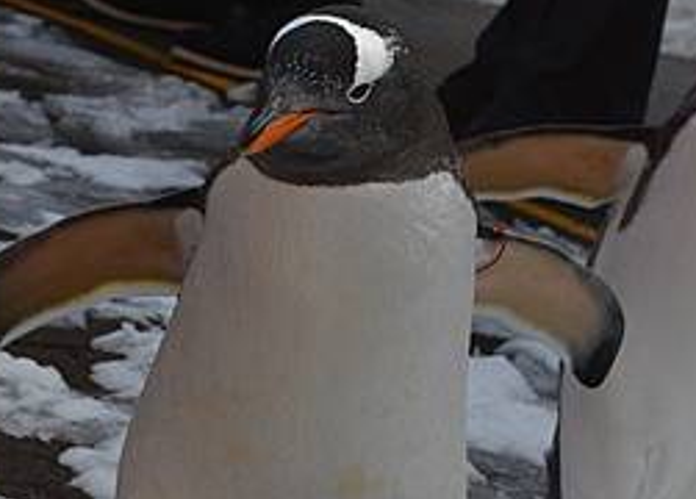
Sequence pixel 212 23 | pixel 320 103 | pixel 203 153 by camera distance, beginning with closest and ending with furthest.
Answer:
pixel 320 103 → pixel 203 153 → pixel 212 23

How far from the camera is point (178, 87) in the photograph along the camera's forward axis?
9.54 meters

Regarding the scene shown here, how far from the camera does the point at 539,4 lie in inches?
347

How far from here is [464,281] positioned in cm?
403

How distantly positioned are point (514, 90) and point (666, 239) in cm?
329

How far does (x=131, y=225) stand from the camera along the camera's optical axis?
13.8 ft

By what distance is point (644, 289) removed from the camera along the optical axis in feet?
16.8

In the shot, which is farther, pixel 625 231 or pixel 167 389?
pixel 625 231

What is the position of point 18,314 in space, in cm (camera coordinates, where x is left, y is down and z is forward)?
(26, 5, 420)

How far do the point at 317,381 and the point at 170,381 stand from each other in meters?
0.16

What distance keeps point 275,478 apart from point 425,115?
11.5 inches

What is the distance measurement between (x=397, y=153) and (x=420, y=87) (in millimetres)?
81

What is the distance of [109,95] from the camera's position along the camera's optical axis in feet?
30.3

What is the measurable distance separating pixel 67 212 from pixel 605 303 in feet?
10.2

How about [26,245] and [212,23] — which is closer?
[26,245]

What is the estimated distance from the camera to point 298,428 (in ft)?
12.9

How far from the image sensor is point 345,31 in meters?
3.84

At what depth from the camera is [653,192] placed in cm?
512

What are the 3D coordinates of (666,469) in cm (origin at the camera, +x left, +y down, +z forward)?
(-30, 21, 517)

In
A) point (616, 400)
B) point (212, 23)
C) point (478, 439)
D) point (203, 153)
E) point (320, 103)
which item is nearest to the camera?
point (320, 103)

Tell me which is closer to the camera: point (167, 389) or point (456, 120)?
point (167, 389)

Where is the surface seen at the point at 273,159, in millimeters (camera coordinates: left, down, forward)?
(53, -64, 3821)

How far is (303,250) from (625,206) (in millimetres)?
1426
